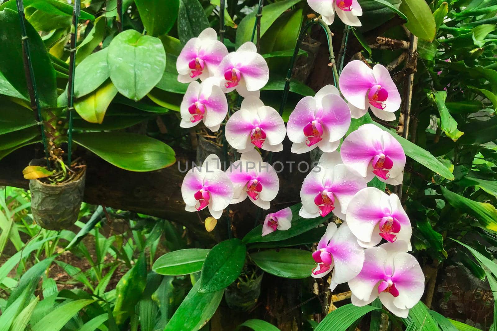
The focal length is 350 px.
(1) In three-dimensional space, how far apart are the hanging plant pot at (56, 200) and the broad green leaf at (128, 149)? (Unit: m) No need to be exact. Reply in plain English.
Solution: The real-world distance between the hanging plant pot at (56, 200) and the broad green leaf at (128, 149) is approximately 0.14 meters.
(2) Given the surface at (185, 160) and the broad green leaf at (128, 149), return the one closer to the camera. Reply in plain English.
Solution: Looking at the surface at (185, 160) and the broad green leaf at (128, 149), what sits nearer the lens is the broad green leaf at (128, 149).
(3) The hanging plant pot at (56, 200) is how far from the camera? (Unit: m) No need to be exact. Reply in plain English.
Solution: The z-distance from the camera to the hanging plant pot at (56, 200) is 0.56 meters.
